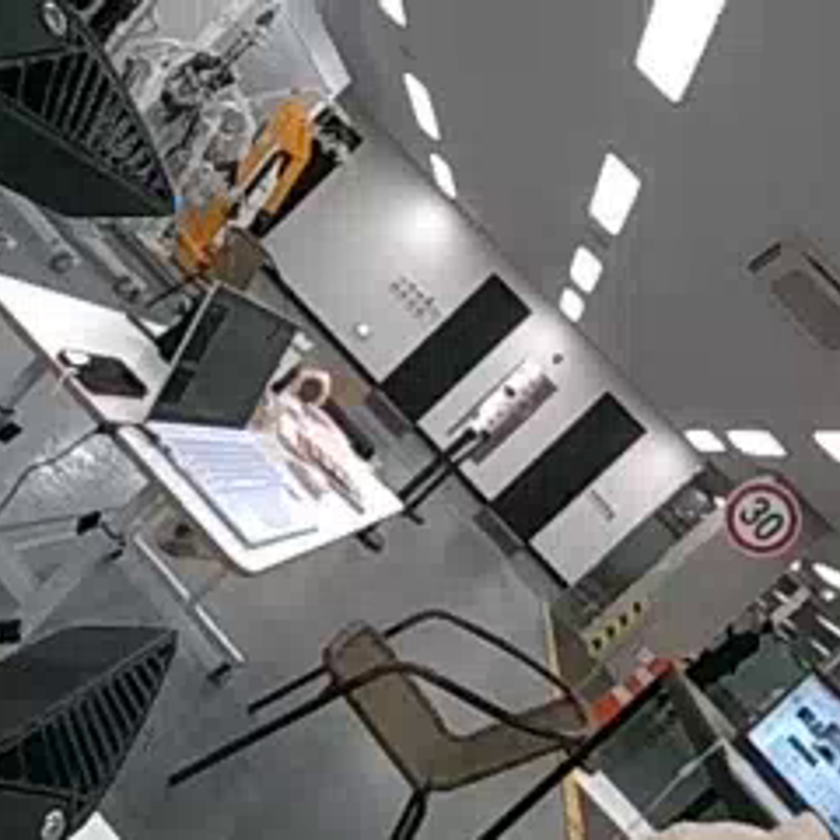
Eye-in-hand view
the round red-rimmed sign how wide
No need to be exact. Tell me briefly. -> 0.5 metres
